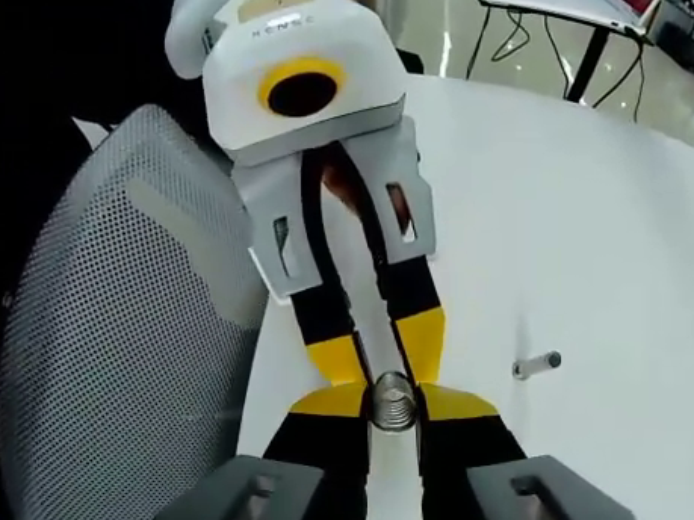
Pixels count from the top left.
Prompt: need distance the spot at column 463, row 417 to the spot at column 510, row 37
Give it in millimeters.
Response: 2377mm.

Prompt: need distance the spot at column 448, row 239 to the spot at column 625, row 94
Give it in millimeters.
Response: 2338mm.

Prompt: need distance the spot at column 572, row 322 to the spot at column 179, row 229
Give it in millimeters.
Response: 325mm.

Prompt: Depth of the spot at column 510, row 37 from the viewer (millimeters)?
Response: 1559mm.

